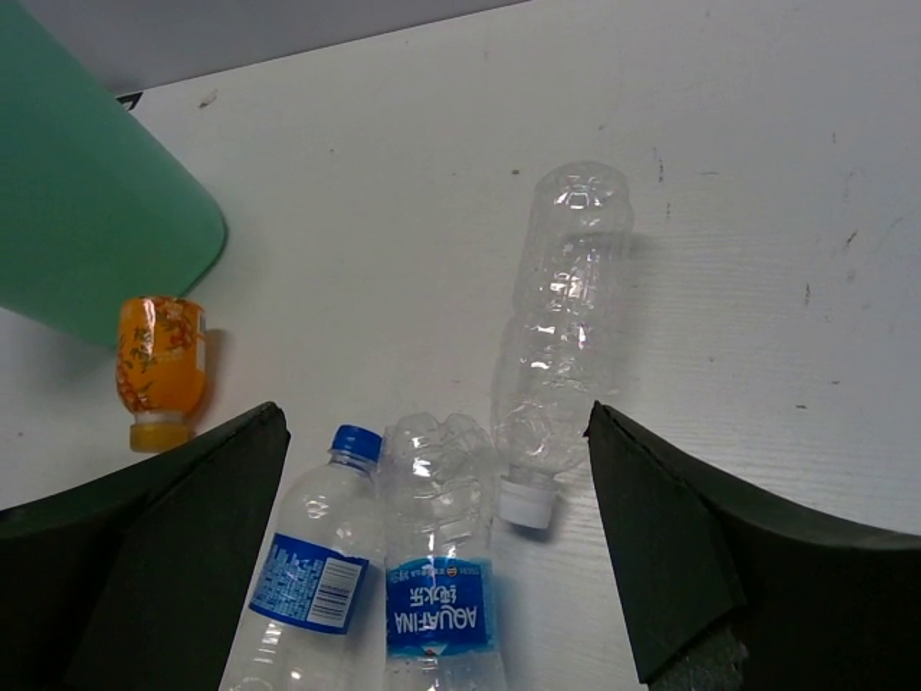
Query: Hey, the gripper's getting a bit close to the orange bottle at (160, 366) — which way should it scoot sideways to back off?
Options: left | right
Result: right
Query: Which direction should the gripper move sideways to give the plain bottle at (570, 331) a wide berth?
Options: left | right
Result: left
